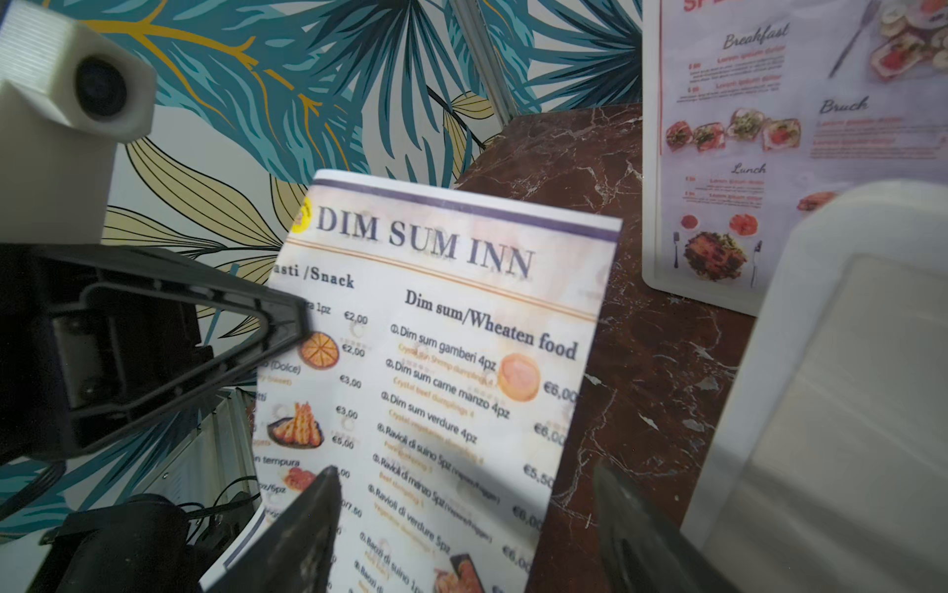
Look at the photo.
Prompt: If the end effector should aim straight at the menu seen at <452, 287>, what in-plane move is needed?
Response: left: 0.6 cm, then up: 3.7 cm

Prompt: What forward distance along the approach axis separates the fingertips from the menu seen at <452, 287>?
Response: 4.3 cm

